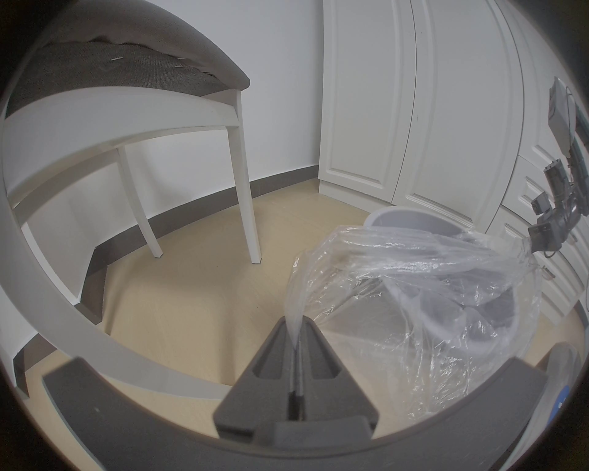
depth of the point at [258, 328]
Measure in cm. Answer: 29.9
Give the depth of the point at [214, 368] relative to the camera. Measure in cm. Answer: 22.2
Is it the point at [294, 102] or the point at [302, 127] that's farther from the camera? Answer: point at [302, 127]
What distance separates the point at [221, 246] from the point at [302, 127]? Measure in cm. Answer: 80.9
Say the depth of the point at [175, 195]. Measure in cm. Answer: 53.3
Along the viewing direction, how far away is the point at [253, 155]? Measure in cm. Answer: 71.1
